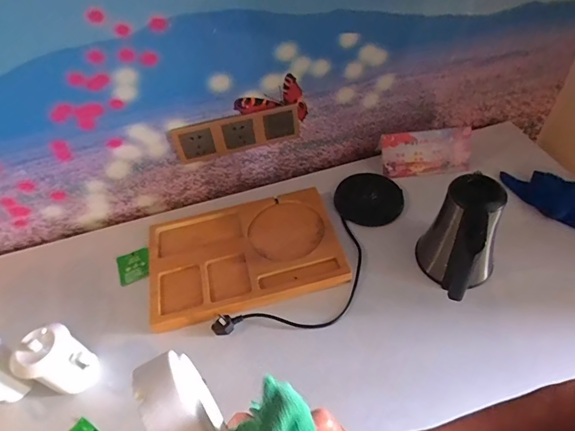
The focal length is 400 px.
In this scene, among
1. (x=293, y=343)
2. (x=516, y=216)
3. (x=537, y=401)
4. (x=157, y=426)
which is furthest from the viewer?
(x=516, y=216)

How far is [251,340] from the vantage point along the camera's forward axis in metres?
0.618

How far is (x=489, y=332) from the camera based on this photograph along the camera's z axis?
0.571 meters

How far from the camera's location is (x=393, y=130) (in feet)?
2.650

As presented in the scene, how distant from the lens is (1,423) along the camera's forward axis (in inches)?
22.42

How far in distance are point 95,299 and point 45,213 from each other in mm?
195

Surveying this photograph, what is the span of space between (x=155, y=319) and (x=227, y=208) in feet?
0.788

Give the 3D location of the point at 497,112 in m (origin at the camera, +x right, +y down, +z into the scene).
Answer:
(0.426, -0.208, 0.788)

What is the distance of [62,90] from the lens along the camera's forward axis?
1.984 ft

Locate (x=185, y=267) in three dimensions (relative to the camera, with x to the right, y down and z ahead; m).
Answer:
(-0.180, 0.092, 0.706)

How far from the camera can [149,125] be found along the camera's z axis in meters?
0.683

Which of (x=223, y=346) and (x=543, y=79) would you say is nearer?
(x=223, y=346)

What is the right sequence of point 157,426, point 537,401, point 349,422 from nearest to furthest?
point 157,426, point 537,401, point 349,422

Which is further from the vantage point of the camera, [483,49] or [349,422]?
[483,49]

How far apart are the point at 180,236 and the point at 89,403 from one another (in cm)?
29.5

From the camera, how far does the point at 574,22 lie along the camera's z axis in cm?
60.2

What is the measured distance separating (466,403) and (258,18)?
0.625 m

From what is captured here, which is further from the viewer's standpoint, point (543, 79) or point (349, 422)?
point (543, 79)

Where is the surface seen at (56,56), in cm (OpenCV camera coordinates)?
(-32.3, -22.3, 56.8)

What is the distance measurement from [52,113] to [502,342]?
0.759m

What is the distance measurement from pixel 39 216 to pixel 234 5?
515 millimetres

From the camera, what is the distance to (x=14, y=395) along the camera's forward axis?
0.580 m

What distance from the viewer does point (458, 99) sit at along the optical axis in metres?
0.762
